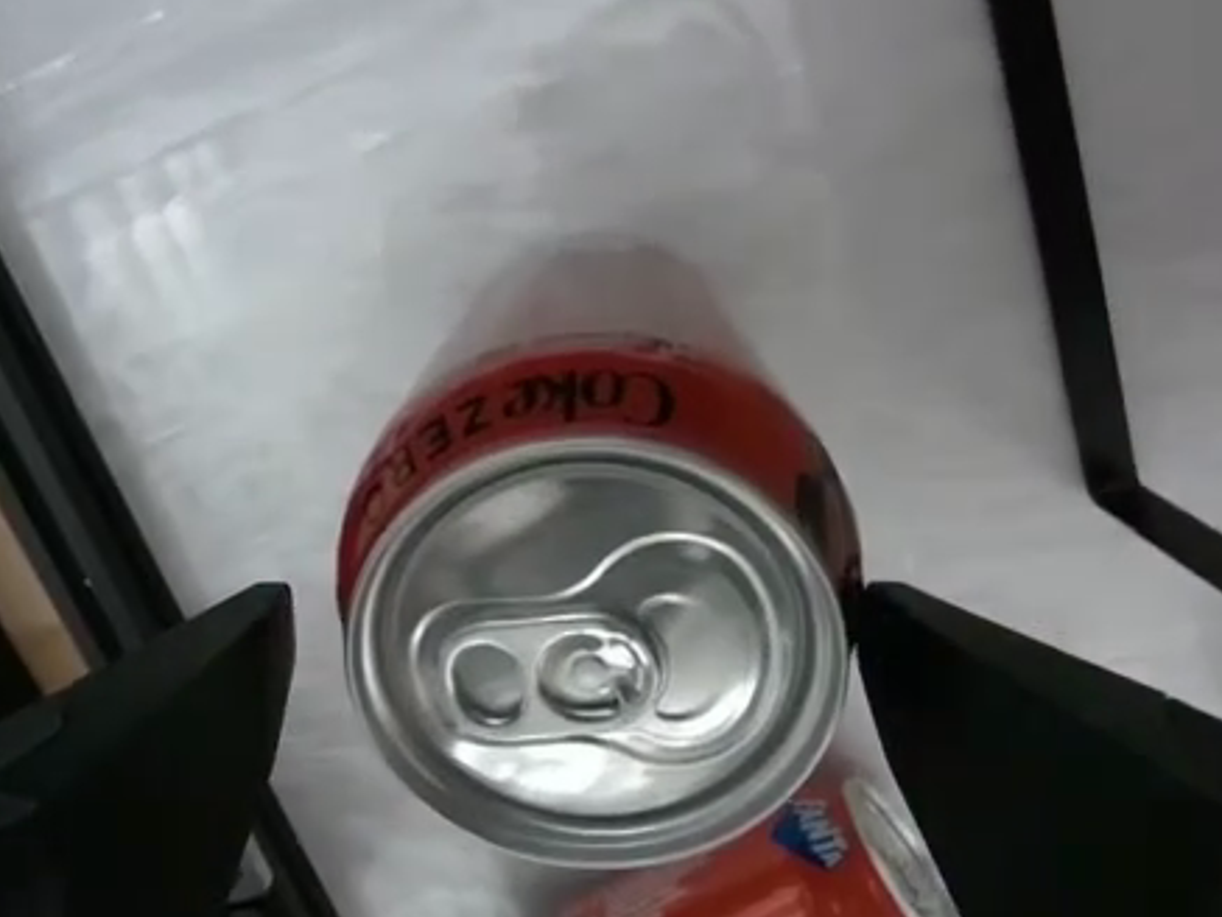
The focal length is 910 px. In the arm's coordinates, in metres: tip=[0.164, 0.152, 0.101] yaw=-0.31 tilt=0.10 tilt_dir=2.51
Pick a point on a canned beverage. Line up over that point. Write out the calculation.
Canned beverage: at (602, 549)
Spot straight below the gripper: (566, 620)
Offset right in the image ≈ 0.003 m
Offset up in the image ≈ 0.013 m
Image right, in the arm's axes = (cos(yaw), sin(yaw)) = (cos(-0.31), sin(-0.31)) = (0.952, -0.305)
Image up, in the arm's axes = (-sin(yaw), cos(yaw)) = (0.305, 0.952)
Move = offset right * image right + offset up * image up = 0.003 * (0.952, -0.305) + 0.013 * (0.305, 0.952) = (0.007, 0.011) m
Goal = tip + move = (0.164, 0.152) + (0.007, 0.011) = (0.171, 0.163) m
Length of the move = sqrt(0.007^2 + 0.011^2) = 0.013 m
Lined up already (within 0.02 m)? 0.013 < 0.02, so yes
